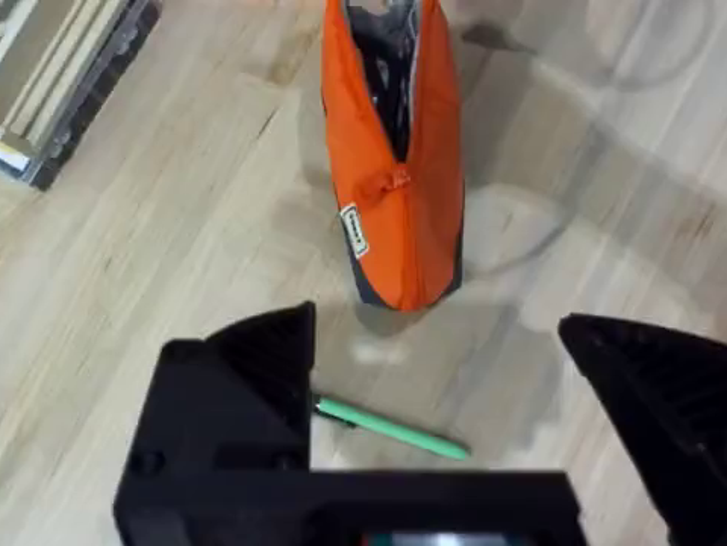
(1) How far into the scene is the spot at pixel (576,34), counting from the camera?
Solution: 18.4 inches
(2) How far into the scene is the slim green pen at (394,433), counting from the camera?
Solution: 16.2 inches
(3) How far into the scene is the spot at pixel (350,446), counting from the camera?
Solution: 16.4 inches
(4) How far into the scene is the spot at pixel (721,97), counting from the camera?
Solution: 17.9 inches
(5) How far into the scene is the spot at pixel (547,219), counting from the camera?
Solution: 17.4 inches
(6) How far into the scene is the spot at pixel (418,88), counting from the camera?
Solution: 14.6 inches
(7) How far away does the spot at pixel (627,88) sit from the point where this was shot?
Solution: 18.1 inches
